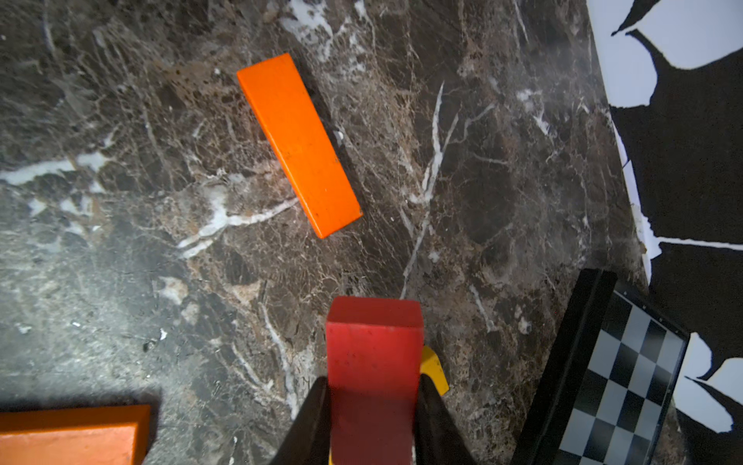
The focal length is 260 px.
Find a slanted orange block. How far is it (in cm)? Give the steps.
Position in the image: (272, 83)
Edge pixels: (277, 156), (325, 132)
Size in the image = sqrt((325 - 277)^2 + (156 - 132)^2) = 54 px
True size: about 2.9 cm
Distance = focal length * true size / size in the image = 260 * 2.9 / 54 = 14.0 cm
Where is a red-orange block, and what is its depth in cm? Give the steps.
Position in the image: (372, 328)
Edge pixels: (328, 380), (418, 380)
Size in the image = 418 - 328 = 90 px
True size: about 2.8 cm
Distance = focal length * true size / size in the image = 260 * 2.8 / 90 = 8.1 cm
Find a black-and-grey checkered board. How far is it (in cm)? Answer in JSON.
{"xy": [630, 373], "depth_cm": 23.3}
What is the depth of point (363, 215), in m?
0.155
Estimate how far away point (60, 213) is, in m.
0.121
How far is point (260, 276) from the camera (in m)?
0.152
